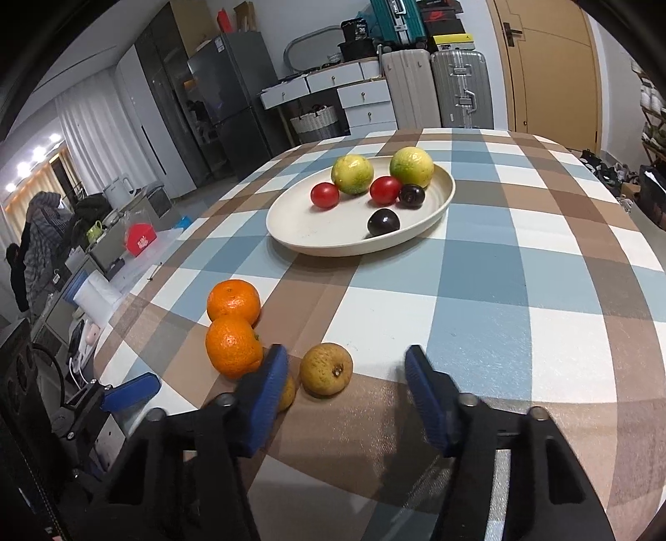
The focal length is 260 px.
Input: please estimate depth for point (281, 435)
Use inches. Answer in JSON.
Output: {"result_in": 4.9}
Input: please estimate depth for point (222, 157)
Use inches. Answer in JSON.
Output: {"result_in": 85.9}
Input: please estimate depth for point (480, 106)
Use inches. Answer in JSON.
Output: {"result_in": 43.2}
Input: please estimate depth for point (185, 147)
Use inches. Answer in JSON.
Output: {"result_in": 83.5}
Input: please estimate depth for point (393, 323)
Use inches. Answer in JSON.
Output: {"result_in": 6.3}
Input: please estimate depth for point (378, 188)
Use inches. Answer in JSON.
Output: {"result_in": 9.5}
